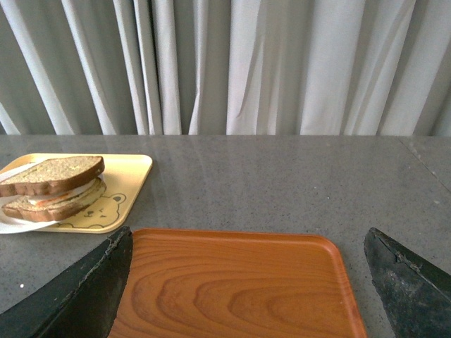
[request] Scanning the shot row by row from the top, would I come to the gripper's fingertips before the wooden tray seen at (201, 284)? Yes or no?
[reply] Yes.
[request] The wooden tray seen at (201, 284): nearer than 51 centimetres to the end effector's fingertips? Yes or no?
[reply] Yes.
